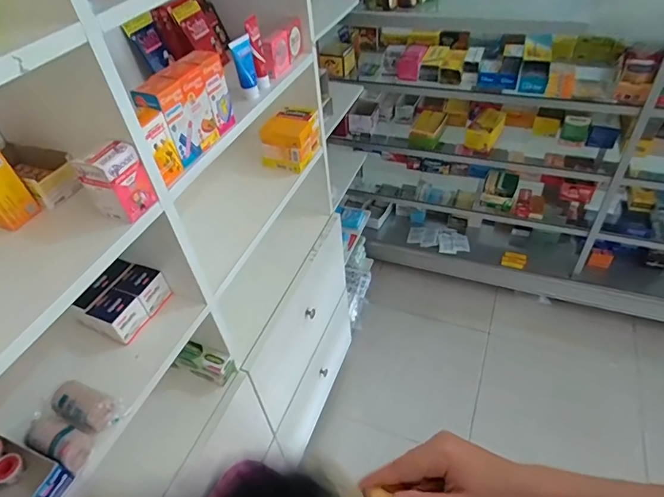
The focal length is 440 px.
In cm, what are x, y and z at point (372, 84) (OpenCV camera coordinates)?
(14.1, -56.7, 151.0)

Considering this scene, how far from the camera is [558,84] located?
4.172 ft

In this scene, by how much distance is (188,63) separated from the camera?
1.990 feet

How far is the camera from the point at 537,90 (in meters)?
1.29

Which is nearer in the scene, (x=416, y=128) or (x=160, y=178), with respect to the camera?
(x=160, y=178)

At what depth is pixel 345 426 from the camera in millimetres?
1541

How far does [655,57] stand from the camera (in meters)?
1.18

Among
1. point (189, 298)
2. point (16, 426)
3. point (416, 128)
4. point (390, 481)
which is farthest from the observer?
point (416, 128)

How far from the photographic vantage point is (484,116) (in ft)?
5.21

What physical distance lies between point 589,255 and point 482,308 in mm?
424

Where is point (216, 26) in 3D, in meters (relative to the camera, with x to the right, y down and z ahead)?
(-0.242, -0.465, 0.917)

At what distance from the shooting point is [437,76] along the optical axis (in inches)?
55.65

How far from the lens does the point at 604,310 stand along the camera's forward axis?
1616mm

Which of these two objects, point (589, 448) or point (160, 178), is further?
point (589, 448)

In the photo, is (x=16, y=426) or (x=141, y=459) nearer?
(x=16, y=426)

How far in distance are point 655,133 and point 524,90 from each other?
424mm

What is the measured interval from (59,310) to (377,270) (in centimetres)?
140.8

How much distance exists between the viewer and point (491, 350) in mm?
1687

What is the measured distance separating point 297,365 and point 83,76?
0.82 meters

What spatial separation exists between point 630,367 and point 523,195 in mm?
722

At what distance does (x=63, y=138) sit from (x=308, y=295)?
0.68 meters

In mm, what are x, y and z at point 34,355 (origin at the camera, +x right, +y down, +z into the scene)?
(-425, 153, 627)

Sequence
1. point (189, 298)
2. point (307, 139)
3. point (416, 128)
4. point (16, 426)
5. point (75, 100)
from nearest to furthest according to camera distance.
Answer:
point (75, 100) < point (16, 426) < point (189, 298) < point (307, 139) < point (416, 128)
